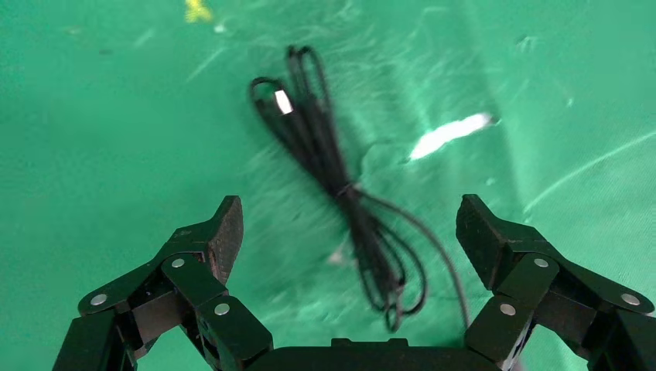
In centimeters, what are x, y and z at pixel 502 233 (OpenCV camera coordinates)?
(5.9, 1.5, 11.6)

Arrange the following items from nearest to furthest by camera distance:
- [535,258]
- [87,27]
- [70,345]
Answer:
[70,345], [535,258], [87,27]

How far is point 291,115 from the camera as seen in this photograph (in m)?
0.167

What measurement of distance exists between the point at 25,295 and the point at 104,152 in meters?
0.077

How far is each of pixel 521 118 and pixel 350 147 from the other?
95mm

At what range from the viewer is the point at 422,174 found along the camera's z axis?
0.177 m

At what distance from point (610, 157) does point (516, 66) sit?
0.248 ft

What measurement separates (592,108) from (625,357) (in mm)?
158

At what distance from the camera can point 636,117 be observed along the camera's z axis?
0.620ft

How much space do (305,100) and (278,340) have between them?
122 millimetres

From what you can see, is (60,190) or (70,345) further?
(60,190)

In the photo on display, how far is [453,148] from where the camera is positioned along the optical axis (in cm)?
17.8

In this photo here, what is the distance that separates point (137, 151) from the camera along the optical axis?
16.3cm

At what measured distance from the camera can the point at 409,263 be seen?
17.9cm

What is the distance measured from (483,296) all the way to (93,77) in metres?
0.228

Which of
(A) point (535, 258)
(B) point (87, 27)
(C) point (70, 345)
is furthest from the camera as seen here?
(B) point (87, 27)

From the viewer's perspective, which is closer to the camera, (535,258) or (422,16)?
(535,258)

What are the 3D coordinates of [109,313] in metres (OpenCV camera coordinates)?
(-0.054, 0.030, 0.081)

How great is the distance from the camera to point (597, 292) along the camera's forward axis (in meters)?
0.089

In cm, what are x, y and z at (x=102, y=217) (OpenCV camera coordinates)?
(-11.1, 1.4, 16.3)

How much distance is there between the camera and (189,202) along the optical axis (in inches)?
6.57

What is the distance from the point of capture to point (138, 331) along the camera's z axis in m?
0.092
